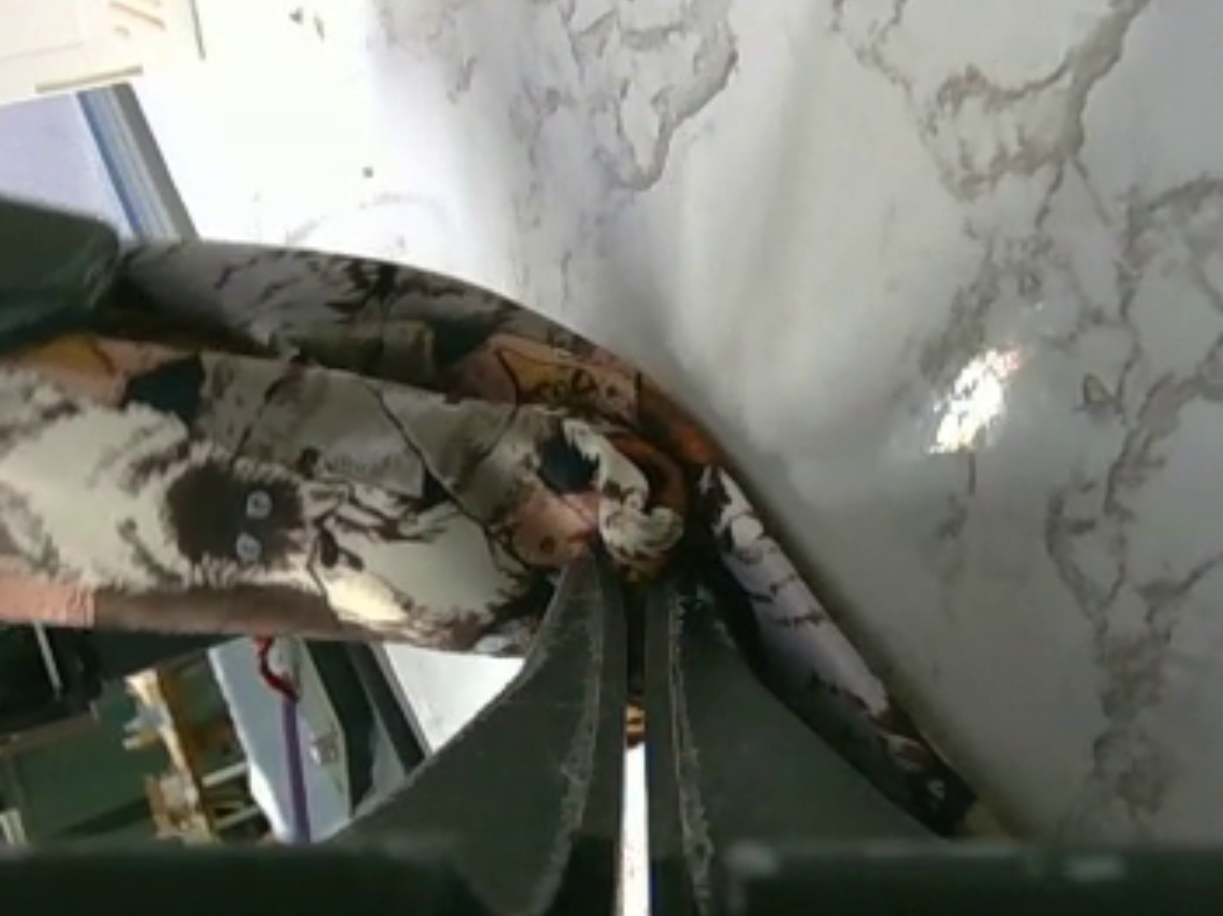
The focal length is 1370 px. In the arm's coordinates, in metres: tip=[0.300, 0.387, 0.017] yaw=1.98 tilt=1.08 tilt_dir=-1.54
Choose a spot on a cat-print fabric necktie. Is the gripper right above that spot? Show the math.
Cat-print fabric necktie: at (315, 447)
Spot straight below the gripper: (645, 590)
Error right in the picture ≈ -0.012 m
Error up in the picture ≈ 0.022 m
Picture right, in the arm's axes = (cos(yaw), sin(yaw)) = (cos(1.98), sin(1.98)) = (-0.398, 0.917)
Picture up, in the arm's axes = (-sin(yaw), cos(yaw)) = (-0.917, -0.398)
Move = error right × picture right + error up × picture up = -0.012 × (-0.398, 0.917) + 0.022 × (-0.917, -0.398) = (-0.015, -0.020) m
Goal = tip + move = (0.300, 0.387) + (-0.015, -0.020) = (0.285, 0.367) m
Distance to move = √((-0.015)² + (-0.020)²) = 0.025 m
Lined up (within 0.02 m)? 0.025 ≥ 0.02, so no
